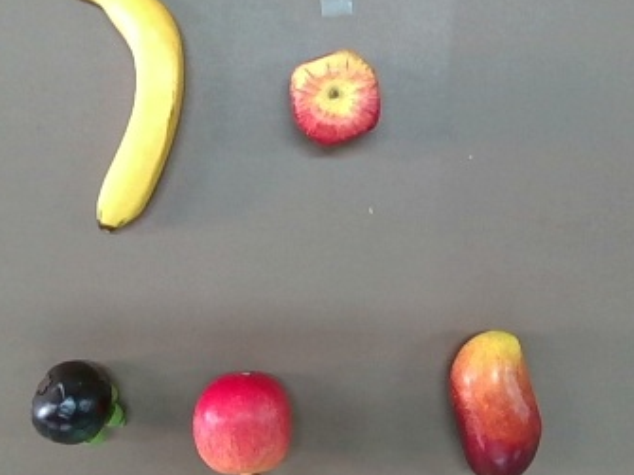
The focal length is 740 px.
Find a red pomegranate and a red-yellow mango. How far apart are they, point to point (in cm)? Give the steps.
Red pomegranate: at (243, 424), depth ≈ 53.3 cm
Red-yellow mango: at (498, 405), depth ≈ 55.3 cm
Difference across the image ≈ 19.1 cm
Depth difference = 55.3 − 53.3 = 2.0 cm
Total distance = √(difference across the image² + depth difference²) = √(19.1² + 2.0²) = 19.2 cm
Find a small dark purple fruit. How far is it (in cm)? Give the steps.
Location: (74, 402)
Edges: (55, 441), (94, 363)
Size in pixels = √((94 − 55)² + (441 − 363)²) = 87 px
Physical size ≈ 6.3 cm
Depth = focal length × physical size / size in pixels = 740 × 6.3 / 87 = 53.6 cm
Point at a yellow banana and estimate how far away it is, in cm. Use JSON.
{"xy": [144, 97], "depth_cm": 53.5}
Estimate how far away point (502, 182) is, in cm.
58.4
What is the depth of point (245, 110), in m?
0.57
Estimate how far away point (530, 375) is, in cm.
60.3
